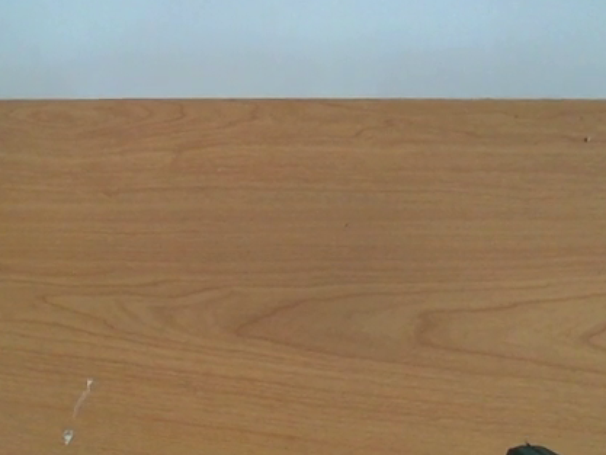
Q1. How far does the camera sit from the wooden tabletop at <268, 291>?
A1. The distance from the camera to the wooden tabletop at <268, 291> comes out to 0.355 m.

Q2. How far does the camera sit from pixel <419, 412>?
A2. The distance from the camera to pixel <419, 412> comes out to 0.306 m.

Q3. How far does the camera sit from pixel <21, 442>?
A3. The distance from the camera to pixel <21, 442> comes out to 0.298 m.

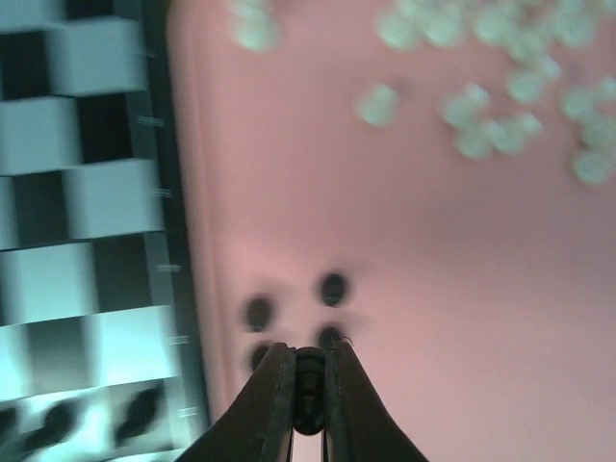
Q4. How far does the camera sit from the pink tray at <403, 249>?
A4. The distance from the camera to the pink tray at <403, 249> comes out to 0.180 m.

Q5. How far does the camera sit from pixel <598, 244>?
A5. The distance from the camera to pixel <598, 244> comes out to 0.182 m.

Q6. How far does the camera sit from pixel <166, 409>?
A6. The distance from the camera to pixel <166, 409> comes out to 0.164 m.

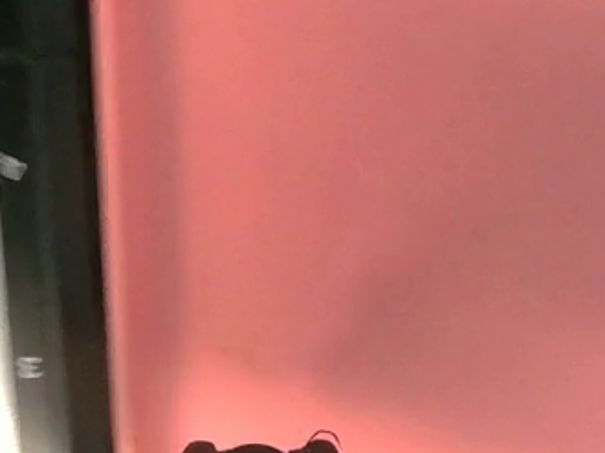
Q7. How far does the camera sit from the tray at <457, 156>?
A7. The distance from the camera to the tray at <457, 156> comes out to 0.127 m.

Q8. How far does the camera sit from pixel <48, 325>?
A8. The distance from the camera to pixel <48, 325> comes out to 0.111 m.

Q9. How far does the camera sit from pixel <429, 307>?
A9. The distance from the camera to pixel <429, 307> comes out to 0.130 m.

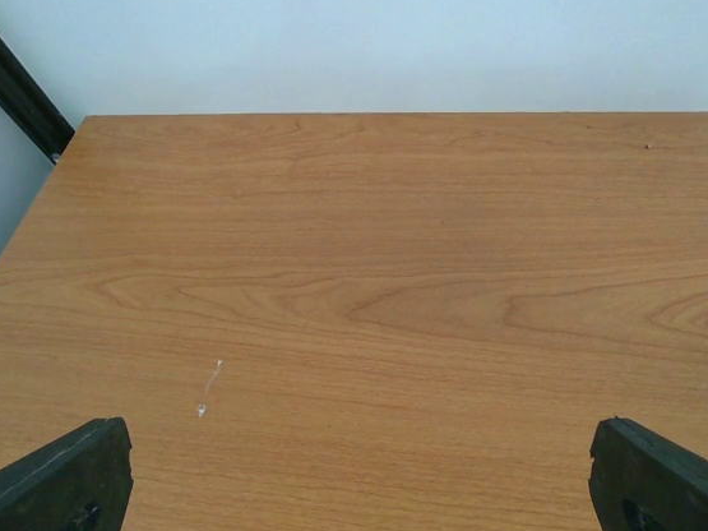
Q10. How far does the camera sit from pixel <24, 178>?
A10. The distance from the camera to pixel <24, 178> comes out to 0.513 m.

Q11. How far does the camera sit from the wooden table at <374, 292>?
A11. The distance from the camera to the wooden table at <374, 292> comes out to 0.356 m.

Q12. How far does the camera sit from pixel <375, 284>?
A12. The distance from the camera to pixel <375, 284> comes out to 0.360 m.

